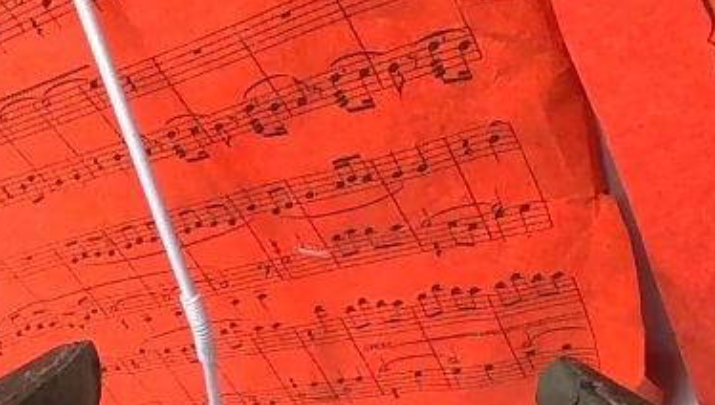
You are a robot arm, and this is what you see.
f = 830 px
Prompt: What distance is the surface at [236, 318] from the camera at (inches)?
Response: 8.2 in

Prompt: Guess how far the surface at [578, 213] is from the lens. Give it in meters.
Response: 0.165 m

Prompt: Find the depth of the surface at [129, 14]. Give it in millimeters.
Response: 160 mm

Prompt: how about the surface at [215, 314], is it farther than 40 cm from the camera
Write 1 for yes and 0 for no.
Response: 0

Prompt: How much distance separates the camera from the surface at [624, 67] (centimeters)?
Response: 12.8 cm

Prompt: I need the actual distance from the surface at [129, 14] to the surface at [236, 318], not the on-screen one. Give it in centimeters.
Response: 8.3 cm

